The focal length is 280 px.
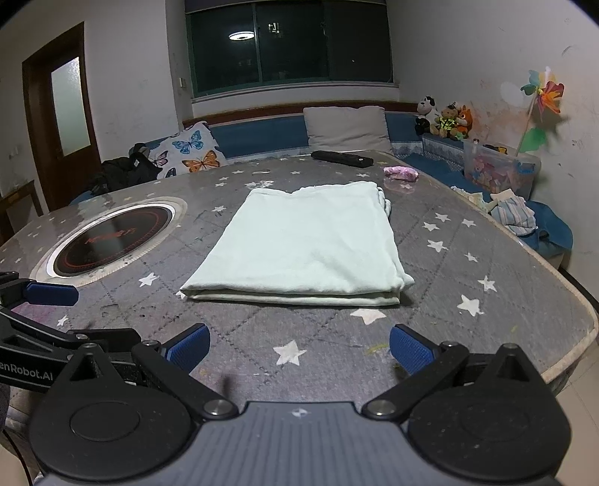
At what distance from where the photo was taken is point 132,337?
143mm

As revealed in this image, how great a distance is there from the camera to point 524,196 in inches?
42.92

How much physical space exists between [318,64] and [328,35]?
14.21 inches

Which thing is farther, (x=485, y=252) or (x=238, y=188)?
(x=238, y=188)

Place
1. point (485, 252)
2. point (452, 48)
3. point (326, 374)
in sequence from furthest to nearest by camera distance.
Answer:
point (452, 48) → point (485, 252) → point (326, 374)

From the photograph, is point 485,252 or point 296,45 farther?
point 296,45

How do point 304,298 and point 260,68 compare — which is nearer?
point 304,298

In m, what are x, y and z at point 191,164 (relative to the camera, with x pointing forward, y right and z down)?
(1.606, -0.683, -0.600)

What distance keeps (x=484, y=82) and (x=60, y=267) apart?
2.124 meters

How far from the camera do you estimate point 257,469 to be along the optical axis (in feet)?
0.126

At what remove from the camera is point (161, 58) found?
5.003 feet

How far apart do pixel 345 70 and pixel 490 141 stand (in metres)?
1.700

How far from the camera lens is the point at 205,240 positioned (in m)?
0.330

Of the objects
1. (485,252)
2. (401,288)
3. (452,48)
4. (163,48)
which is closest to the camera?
(401,288)

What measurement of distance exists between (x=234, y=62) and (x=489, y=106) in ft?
7.483

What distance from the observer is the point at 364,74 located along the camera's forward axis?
235.8cm

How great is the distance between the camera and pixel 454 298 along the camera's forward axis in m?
0.205

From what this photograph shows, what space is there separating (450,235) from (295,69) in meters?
2.737

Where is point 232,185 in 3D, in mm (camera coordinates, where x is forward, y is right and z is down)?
(519, -129, -142)

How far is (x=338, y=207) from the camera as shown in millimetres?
308

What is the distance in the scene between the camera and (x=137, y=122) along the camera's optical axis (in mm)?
1749

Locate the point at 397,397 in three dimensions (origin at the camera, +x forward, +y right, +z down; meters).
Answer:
(0.059, 0.024, 0.034)

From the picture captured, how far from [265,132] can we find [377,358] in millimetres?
1952
